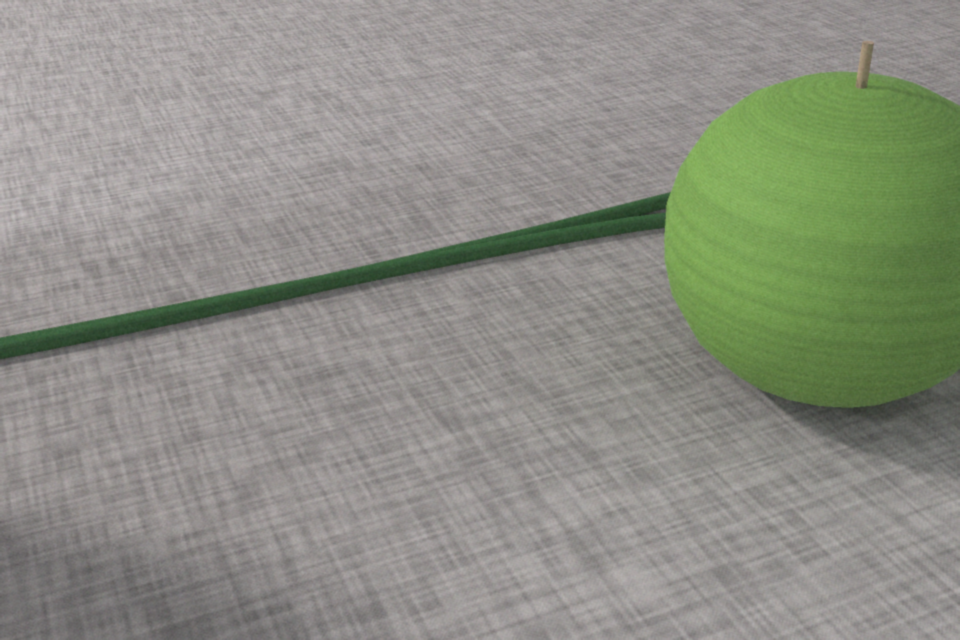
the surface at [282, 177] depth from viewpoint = 415 mm
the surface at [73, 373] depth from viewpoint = 308 mm
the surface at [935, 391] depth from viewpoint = 295 mm
